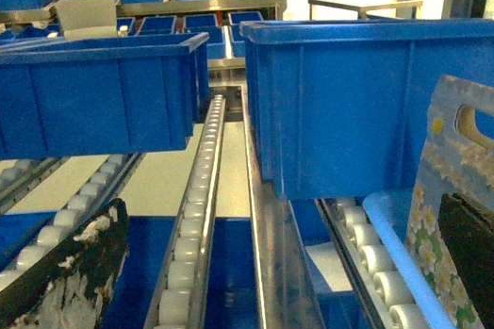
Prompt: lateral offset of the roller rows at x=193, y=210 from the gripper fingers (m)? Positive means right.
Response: -0.075

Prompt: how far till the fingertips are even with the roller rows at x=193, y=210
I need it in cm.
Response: 25.1

